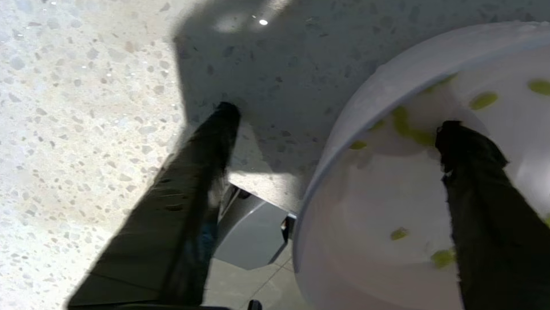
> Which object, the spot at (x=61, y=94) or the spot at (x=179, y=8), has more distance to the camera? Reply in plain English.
Comparing the spot at (x=179, y=8) and the spot at (x=61, y=94), the more distant object is the spot at (x=61, y=94).
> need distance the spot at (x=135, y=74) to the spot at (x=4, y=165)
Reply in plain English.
The distance from the spot at (x=135, y=74) to the spot at (x=4, y=165) is 7.3 cm.
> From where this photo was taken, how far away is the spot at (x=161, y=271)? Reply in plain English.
The spot at (x=161, y=271) sits 7.5 cm from the camera.
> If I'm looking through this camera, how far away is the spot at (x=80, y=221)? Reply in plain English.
The camera's distance to the spot at (x=80, y=221) comes out to 16.5 cm.
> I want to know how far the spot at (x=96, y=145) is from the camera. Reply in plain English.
From the viewpoint of this photo, the spot at (x=96, y=145) is 14.2 cm away.
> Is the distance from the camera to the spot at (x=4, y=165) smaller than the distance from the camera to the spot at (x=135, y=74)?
Nope.
